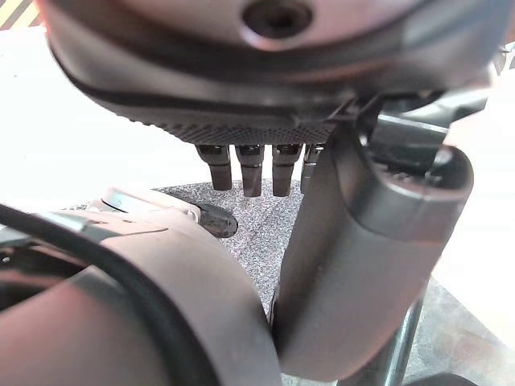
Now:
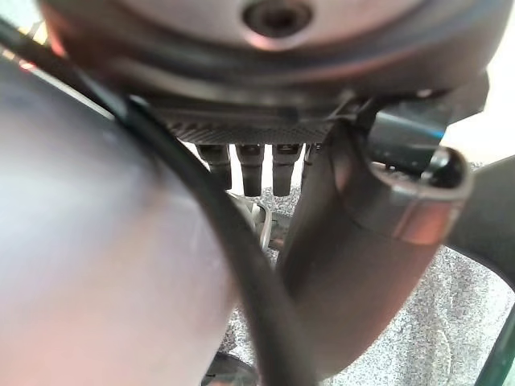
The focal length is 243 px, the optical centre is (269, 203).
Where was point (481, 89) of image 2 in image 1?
on the gripper
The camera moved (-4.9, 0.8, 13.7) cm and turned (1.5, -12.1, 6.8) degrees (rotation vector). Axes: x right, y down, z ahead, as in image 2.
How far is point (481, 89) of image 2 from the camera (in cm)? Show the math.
Match in image 1: it moves with the camera, so can't triangulate
Depth by eye ≈ 5.3 cm
